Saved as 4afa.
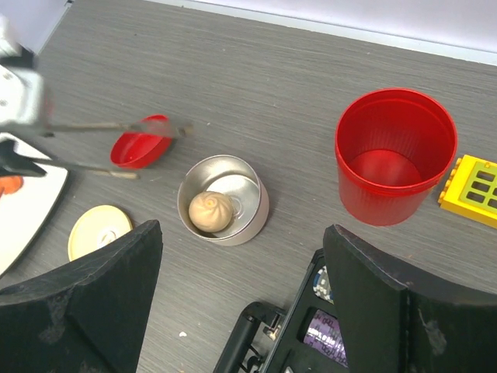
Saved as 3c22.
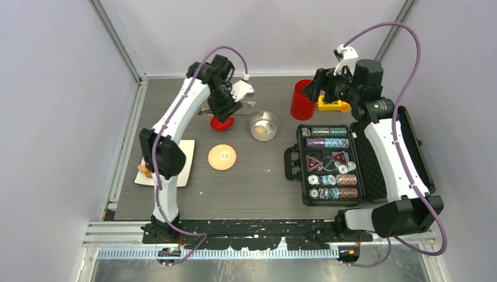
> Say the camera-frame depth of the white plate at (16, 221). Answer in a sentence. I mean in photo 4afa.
The white plate at (16, 221) has a depth from the camera of 0.584 m.
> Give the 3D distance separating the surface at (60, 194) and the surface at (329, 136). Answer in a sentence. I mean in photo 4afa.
The estimated distance from the surface at (329, 136) to the surface at (60, 194) is 0.453 m.
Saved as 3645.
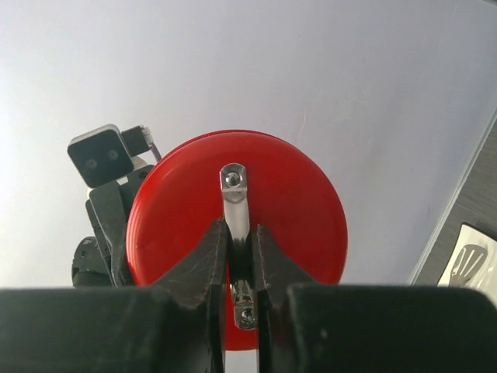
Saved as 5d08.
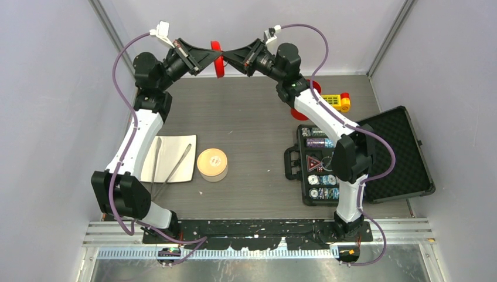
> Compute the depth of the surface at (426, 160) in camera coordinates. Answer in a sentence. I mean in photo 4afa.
The surface at (426, 160) sits 0.387 m from the camera.
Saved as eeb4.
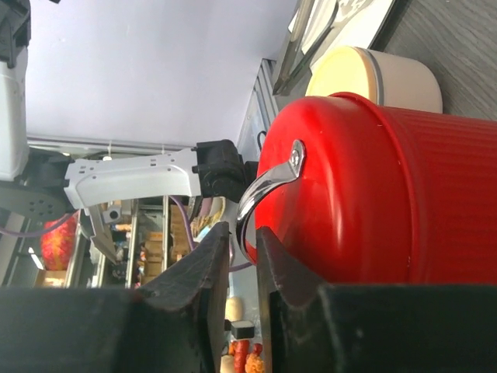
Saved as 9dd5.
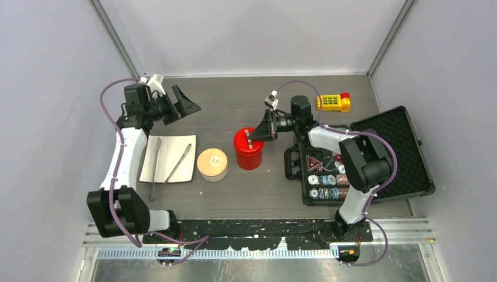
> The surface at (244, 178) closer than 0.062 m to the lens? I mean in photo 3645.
no
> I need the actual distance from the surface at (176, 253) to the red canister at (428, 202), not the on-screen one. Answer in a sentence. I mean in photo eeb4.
The distance of the surface at (176, 253) from the red canister at (428, 202) is about 3.984 m.
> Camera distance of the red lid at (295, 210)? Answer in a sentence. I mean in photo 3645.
Relative to the camera, the red lid at (295, 210) sits at a depth of 0.150 m.
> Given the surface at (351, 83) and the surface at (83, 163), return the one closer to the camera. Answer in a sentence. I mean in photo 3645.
Of the surface at (83, 163) and the surface at (351, 83), the one nearer the lens is the surface at (83, 163).
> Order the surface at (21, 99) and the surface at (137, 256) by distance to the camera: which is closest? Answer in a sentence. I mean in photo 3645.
Of the surface at (21, 99) and the surface at (137, 256), the one in front from the camera's view is the surface at (137, 256).
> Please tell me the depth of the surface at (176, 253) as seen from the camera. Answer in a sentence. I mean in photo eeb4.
Measured from the camera, the surface at (176, 253) is 3.906 m away.
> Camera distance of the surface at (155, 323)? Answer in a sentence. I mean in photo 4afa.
From where the picture was taken, the surface at (155, 323) is about 0.472 m away.
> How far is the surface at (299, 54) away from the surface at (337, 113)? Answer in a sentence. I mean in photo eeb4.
Measured point to point, the surface at (299, 54) and the surface at (337, 113) are 0.392 m apart.
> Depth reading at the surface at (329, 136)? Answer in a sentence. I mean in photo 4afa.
The z-distance from the camera to the surface at (329, 136) is 0.491 m.
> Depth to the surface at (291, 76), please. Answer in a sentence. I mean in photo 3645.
The range from the camera to the surface at (291, 76) is 0.615 m.
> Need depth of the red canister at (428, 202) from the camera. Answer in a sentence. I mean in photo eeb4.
Along the camera's viewing axis, the red canister at (428, 202) is 0.101 m out.
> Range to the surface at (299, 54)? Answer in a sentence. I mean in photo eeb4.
The surface at (299, 54) lies at roughly 0.472 m from the camera.
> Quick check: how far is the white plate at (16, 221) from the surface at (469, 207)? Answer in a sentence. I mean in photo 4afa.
The distance separating the white plate at (16, 221) and the surface at (469, 207) is roughly 0.691 m.
